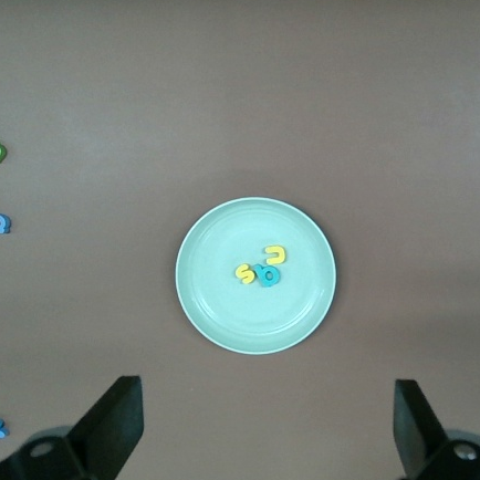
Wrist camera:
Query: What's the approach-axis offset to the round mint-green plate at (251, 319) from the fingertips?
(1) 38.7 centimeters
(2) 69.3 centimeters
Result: (1)
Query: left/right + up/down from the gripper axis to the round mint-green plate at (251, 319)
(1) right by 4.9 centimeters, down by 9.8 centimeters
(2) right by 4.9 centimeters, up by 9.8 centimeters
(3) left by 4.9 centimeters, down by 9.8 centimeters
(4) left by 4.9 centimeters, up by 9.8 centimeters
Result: (3)
